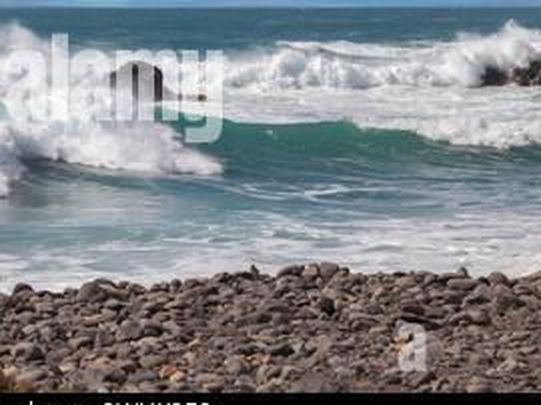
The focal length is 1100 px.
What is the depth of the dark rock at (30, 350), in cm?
697.7
